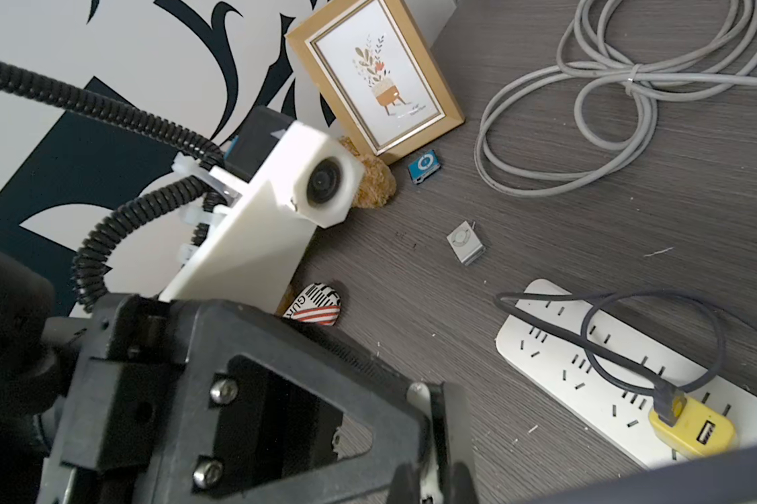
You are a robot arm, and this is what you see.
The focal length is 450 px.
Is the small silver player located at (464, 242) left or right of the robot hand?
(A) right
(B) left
A
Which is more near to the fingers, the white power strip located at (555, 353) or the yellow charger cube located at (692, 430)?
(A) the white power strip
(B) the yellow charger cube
B
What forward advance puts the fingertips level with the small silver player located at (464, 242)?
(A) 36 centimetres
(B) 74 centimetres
A
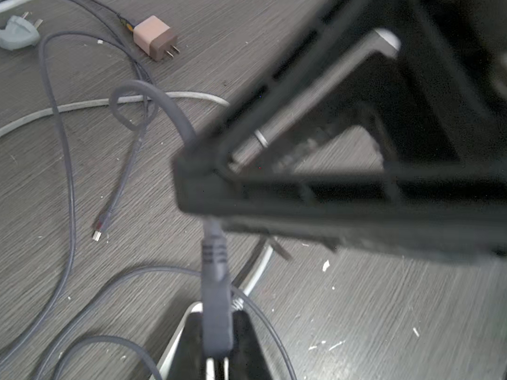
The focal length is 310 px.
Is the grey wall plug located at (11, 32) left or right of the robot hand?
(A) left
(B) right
A
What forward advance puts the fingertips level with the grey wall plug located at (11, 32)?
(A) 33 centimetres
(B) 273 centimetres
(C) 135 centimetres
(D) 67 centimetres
A
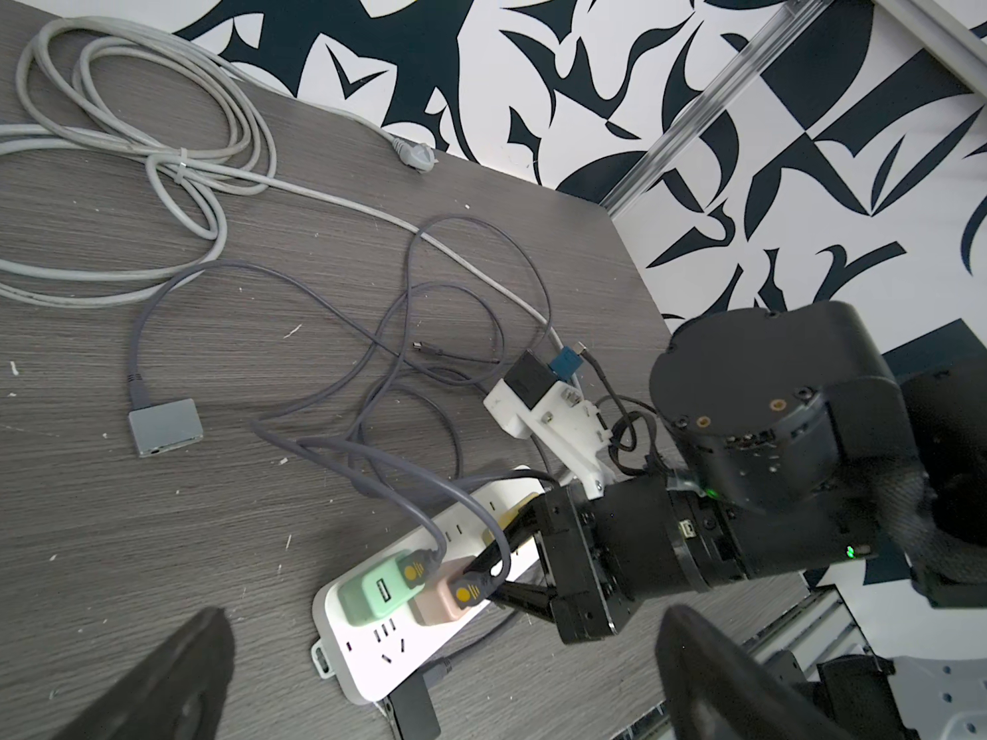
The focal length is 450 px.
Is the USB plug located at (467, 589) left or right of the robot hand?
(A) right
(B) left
A
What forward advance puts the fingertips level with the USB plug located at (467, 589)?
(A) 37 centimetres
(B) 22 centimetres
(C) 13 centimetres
C
